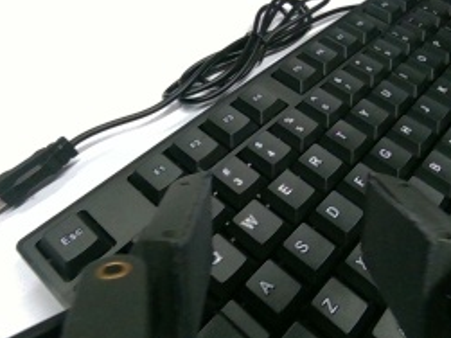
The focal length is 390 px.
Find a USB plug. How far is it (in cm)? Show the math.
Pixel: (15, 184)
Edge pixels: (13, 168), (30, 194)
Size in pixels = sqrt((30 - 13)^2 + (194 - 168)^2) = 31 px
Physical size ≈ 1.2 cm
Depth = focal length * physical size / size in pixels = 390 * 1.2 / 31 = 15.1 cm
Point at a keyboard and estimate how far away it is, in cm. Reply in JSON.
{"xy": [428, 92], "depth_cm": 18.7}
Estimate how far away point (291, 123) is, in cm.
16.7
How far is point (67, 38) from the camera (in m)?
0.232
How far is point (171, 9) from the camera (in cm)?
25.8
